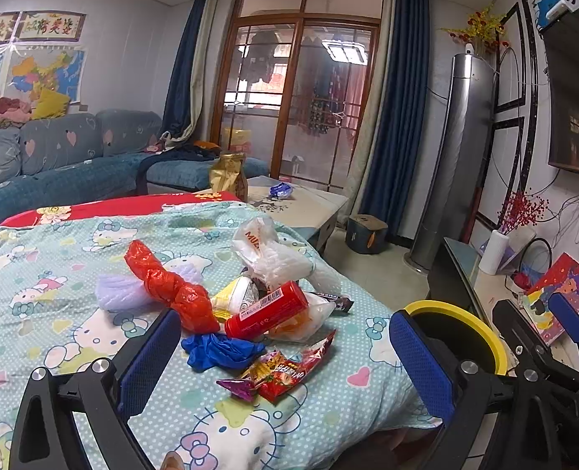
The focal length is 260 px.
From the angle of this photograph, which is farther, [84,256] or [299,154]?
[299,154]

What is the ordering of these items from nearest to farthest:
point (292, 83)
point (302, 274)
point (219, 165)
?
point (302, 274) → point (219, 165) → point (292, 83)

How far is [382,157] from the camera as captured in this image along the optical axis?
2022 millimetres

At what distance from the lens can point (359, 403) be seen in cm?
21.6

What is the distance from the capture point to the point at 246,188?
1.274 meters

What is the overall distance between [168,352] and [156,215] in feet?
1.552

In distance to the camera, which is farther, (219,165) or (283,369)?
(219,165)

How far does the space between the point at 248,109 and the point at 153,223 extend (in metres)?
2.578

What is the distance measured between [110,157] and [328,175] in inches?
87.00

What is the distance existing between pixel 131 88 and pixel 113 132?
31.95 inches

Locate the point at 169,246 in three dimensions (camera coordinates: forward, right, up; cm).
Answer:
(42.9, -21.7, -1.9)

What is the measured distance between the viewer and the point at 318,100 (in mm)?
2425

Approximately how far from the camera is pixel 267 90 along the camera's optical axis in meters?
2.506

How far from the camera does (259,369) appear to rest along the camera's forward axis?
21.9 cm

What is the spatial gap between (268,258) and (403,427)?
0.280 metres

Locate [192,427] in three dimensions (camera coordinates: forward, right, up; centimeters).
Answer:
(15.7, -8.0, -15.9)

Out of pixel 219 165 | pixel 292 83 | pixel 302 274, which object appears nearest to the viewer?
pixel 302 274

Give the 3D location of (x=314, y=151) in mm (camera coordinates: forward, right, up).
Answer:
(2574, 264, 869)

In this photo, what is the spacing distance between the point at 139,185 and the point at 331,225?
1.661m

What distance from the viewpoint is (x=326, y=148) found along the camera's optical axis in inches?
99.28

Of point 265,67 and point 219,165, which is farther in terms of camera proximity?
point 265,67

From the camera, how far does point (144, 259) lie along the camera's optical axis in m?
0.270

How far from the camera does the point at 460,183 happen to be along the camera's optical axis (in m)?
1.583
